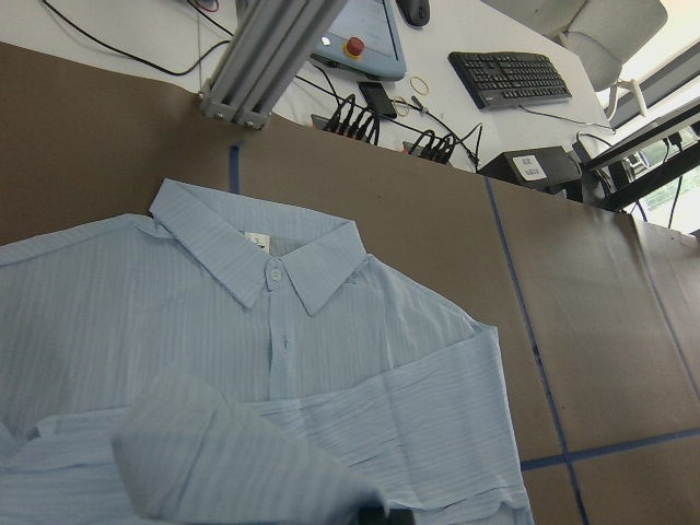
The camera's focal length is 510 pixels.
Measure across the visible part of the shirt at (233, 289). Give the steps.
True size ≈ 19.7 cm
Edges: (220, 192), (248, 401)
Size in the image = sqrt((248 - 220)^2 + (401 - 192)^2) = 211 px
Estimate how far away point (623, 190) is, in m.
1.034
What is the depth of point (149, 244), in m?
0.425
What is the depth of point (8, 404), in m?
0.326
